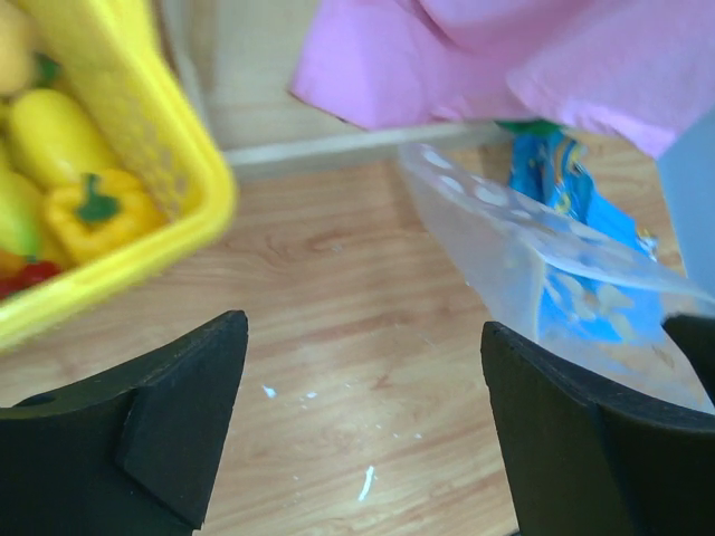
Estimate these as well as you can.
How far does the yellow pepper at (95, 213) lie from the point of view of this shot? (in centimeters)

approximately 29.8 cm

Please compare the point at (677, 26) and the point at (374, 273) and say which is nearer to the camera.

the point at (677, 26)

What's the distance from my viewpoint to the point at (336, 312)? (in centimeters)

approximately 45.5 cm

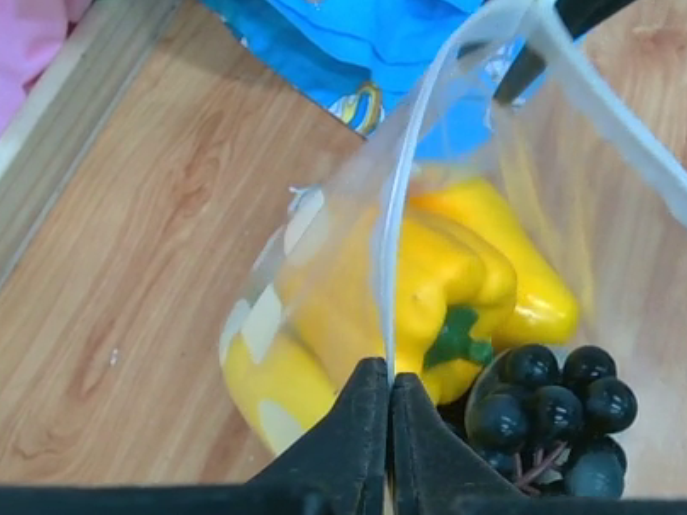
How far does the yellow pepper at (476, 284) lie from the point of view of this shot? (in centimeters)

approximately 22.2 cm

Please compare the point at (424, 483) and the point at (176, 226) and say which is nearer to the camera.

the point at (424, 483)

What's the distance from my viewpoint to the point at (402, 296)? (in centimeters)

approximately 20.8 cm

